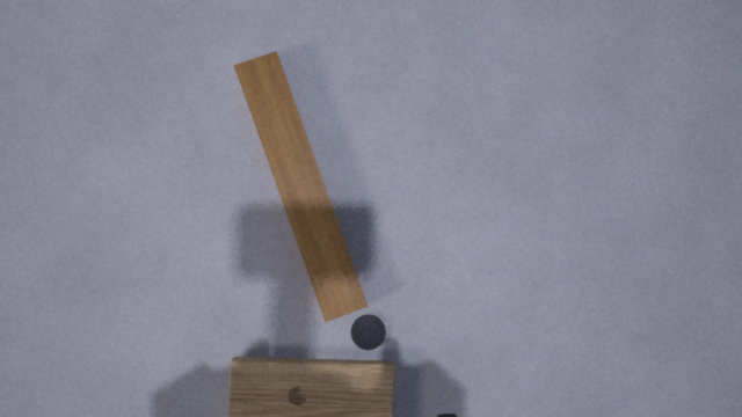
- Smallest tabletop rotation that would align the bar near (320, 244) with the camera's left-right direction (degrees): 70°
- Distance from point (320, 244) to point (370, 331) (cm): 6.1 centimetres
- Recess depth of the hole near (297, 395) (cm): 0.3 centimetres
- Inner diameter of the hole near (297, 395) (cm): 1.1 centimetres
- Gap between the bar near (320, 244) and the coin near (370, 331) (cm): 0.5 centimetres
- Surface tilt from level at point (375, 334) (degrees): 0°
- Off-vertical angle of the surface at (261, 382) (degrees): 90°
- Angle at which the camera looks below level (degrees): 86°
